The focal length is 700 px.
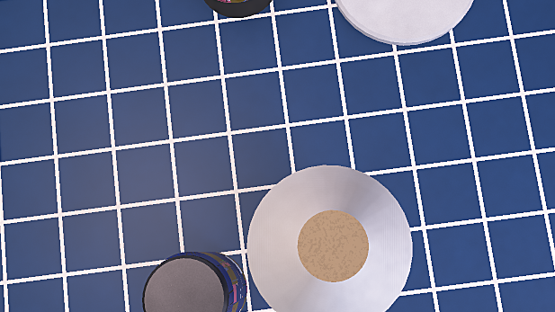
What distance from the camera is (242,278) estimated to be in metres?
0.572

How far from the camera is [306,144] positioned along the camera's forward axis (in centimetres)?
61.5

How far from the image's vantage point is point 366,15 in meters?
0.614

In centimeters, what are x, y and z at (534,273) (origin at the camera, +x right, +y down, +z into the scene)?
(21.7, 9.9, 59.0)

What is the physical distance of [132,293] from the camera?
60.5 centimetres

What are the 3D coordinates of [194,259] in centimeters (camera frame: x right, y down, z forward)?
(-5.7, 7.1, 48.2)

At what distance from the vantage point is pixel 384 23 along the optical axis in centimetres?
61.2

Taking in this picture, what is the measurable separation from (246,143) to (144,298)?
0.612 feet

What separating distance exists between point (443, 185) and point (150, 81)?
0.276 metres

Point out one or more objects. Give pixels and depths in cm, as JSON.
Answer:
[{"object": "jar", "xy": [193, 296], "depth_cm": 47.8}, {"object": "bottle", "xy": [329, 248], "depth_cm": 29.4}]

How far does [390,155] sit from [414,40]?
0.338ft

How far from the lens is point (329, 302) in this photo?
1.101 ft

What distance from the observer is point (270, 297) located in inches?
14.28

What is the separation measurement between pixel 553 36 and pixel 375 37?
0.524 ft

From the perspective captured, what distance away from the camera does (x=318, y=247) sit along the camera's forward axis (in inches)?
11.58
